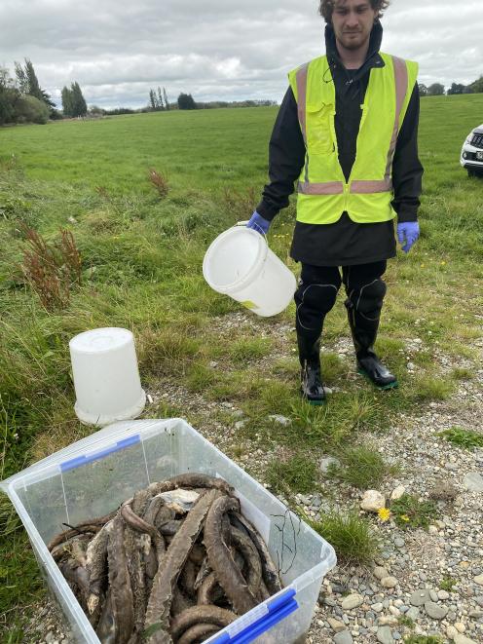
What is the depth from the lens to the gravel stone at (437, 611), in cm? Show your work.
Opposite edges: (423, 604), (445, 616)
True size across the view ≈ 9.5 cm
Apparent size = √((445 - 423)² + (616 - 604)²) = 25 px
Focal length ≈ 500 px
Distance = focal length · true size / apparent size = 500 · 9.5 / 25 = 190.0 cm
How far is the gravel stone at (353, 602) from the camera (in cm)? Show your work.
Opposite edges: (341, 606), (363, 597)
True size across the view ≈ 9.6 cm
Apparent size = √((363 - 341)² + (606 - 597)²) = 24 px
Distance = focal length · true size / apparent size = 500 · 9.6 / 24 = 200.0 cm
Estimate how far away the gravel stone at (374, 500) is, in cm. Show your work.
Opposite edges: (360, 501), (385, 501)
True size across the view ≈ 12.1 cm
Apparent size = 385 - 360 = 25 px
Distance = focal length · true size / apparent size = 500 · 12.1 / 25 = 242.0 cm
